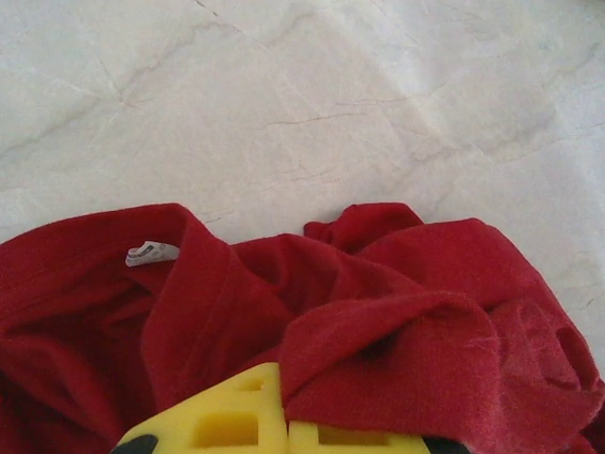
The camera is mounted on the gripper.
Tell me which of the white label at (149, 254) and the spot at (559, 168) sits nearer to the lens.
The white label at (149, 254).

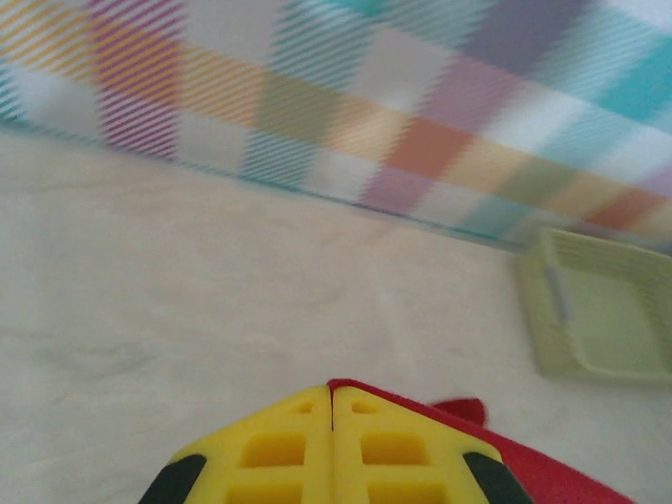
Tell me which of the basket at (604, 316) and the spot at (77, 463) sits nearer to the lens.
The spot at (77, 463).

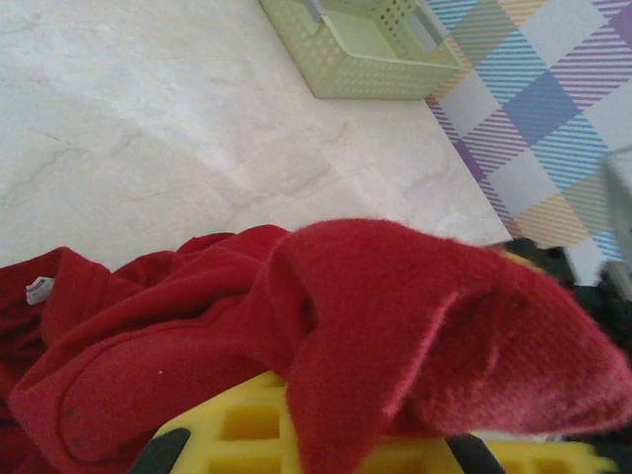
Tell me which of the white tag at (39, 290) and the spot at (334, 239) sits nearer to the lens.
The spot at (334, 239).

